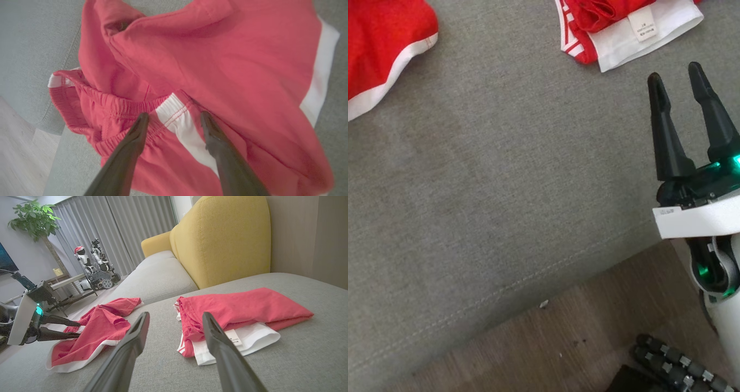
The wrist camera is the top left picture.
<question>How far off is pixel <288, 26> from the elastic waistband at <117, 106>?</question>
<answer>151 mm</answer>
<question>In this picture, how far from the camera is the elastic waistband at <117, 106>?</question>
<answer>117 mm</answer>
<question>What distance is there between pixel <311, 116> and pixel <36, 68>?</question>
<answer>479 mm</answer>
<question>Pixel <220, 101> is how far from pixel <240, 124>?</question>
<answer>23 mm</answer>
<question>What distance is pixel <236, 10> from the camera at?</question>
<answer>113 mm</answer>
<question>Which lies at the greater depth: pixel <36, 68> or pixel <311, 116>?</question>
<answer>Pixel <36, 68></answer>
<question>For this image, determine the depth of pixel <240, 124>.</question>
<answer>99 mm</answer>
